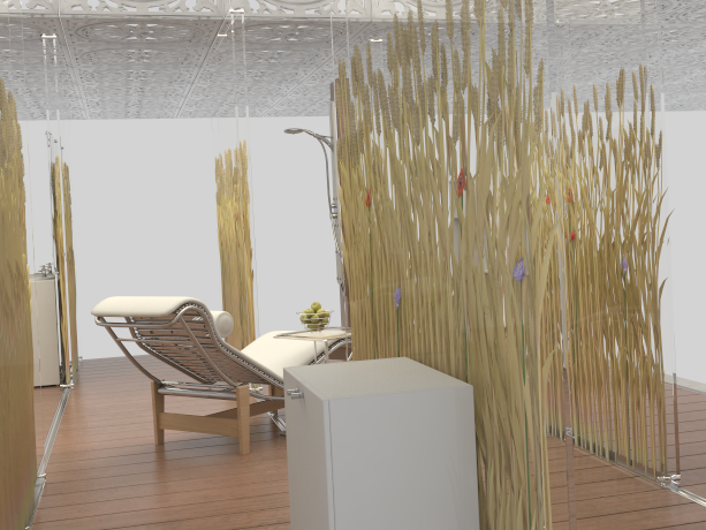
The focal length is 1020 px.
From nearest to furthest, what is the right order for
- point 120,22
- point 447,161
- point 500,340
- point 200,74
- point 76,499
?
1. point 500,340
2. point 447,161
3. point 76,499
4. point 120,22
5. point 200,74

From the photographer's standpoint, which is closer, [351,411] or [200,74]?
[351,411]

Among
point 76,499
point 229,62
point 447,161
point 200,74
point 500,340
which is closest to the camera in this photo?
point 500,340

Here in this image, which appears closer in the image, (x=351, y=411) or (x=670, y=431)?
(x=351, y=411)

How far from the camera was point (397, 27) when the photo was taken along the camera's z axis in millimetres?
2884

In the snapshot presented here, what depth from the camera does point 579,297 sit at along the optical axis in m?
4.70

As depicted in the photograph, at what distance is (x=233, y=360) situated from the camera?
16.9 ft

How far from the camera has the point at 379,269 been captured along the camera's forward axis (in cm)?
325

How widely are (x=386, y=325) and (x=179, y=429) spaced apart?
254cm

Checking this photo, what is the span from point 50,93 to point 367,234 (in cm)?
518

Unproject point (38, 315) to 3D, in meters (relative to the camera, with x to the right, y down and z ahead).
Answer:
(-2.34, 0.37, 7.85)

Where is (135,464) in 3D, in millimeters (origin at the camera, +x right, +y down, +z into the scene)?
(-1050, 968, 5088)

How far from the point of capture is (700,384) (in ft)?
24.0

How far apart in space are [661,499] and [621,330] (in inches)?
29.6

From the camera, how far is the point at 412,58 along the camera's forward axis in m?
2.75

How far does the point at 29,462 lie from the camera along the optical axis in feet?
13.5

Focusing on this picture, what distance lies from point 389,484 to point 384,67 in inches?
51.2

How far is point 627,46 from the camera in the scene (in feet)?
13.5

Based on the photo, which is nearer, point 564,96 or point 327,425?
point 327,425

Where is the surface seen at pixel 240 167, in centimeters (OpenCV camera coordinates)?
(-76, -66, 694)

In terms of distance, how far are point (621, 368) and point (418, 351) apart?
1.77 meters

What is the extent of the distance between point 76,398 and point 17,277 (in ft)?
11.3

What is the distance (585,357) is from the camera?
4674mm
